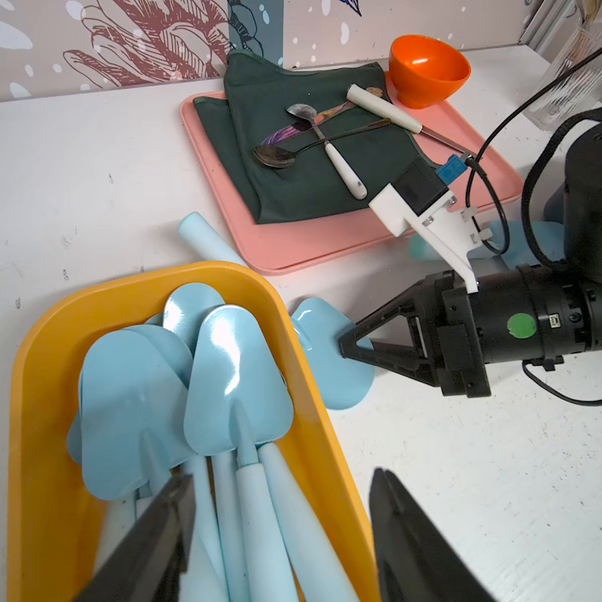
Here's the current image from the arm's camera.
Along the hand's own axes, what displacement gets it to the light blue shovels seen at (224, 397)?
Left 0.039 metres, down 0.069 metres and forward 0.108 metres
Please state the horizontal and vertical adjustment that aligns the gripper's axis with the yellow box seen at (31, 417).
Left 0.140 metres and down 0.055 metres
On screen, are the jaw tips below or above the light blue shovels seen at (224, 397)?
Below
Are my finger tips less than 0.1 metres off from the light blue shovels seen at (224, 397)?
No
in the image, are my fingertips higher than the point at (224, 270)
No
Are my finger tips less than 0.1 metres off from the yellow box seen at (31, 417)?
No
